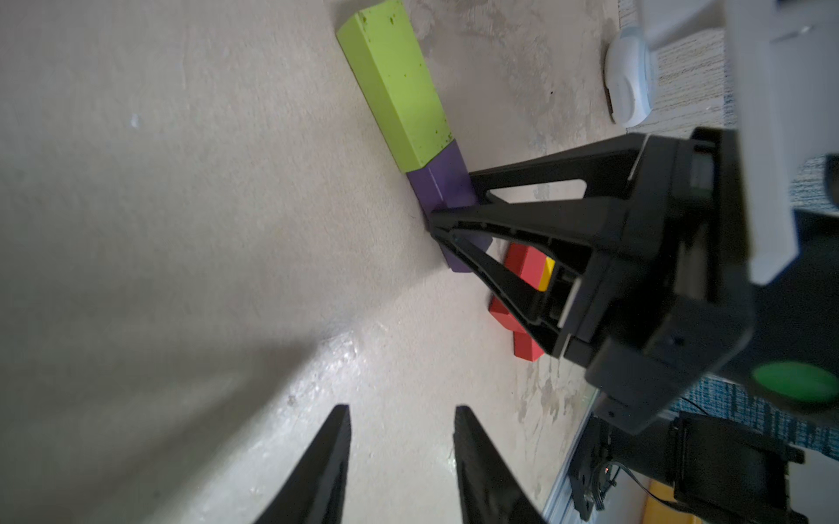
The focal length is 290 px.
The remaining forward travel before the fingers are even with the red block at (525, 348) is 10.2 cm.
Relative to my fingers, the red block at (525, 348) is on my right.
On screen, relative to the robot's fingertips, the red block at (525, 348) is higher.
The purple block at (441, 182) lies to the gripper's right.
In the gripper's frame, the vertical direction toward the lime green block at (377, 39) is up.
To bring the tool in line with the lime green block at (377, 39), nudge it left.
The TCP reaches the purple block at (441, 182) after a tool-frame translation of 1.6 cm right, 5.3 cm up and 7.9 cm forward.
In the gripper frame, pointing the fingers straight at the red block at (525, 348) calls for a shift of 8.8 cm right and 6.8 cm down.
